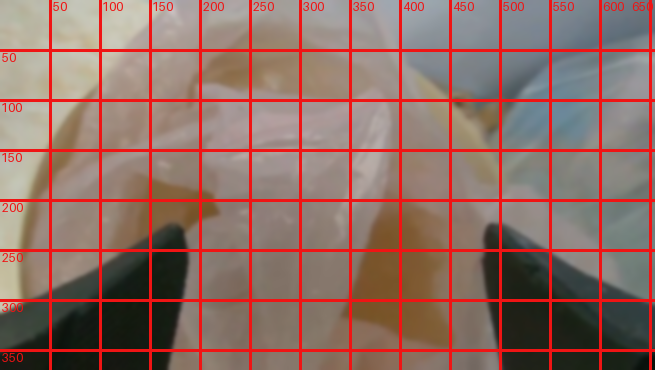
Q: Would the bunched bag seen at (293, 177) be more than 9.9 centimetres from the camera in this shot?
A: Yes.
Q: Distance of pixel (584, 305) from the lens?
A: 9.2 centimetres.
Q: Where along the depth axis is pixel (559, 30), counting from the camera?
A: 57.3 centimetres.
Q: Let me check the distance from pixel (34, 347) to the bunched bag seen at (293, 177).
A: 9.0 centimetres.
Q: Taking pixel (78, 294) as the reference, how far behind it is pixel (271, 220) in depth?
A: 6.0 centimetres.
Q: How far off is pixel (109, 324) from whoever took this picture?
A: 9.9 centimetres.
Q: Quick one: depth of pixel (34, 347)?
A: 7.7 centimetres.
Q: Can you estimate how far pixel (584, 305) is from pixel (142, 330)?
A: 8.1 centimetres.
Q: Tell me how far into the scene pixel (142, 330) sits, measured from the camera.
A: 11.5 centimetres.
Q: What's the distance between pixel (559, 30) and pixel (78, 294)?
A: 57.4 centimetres.
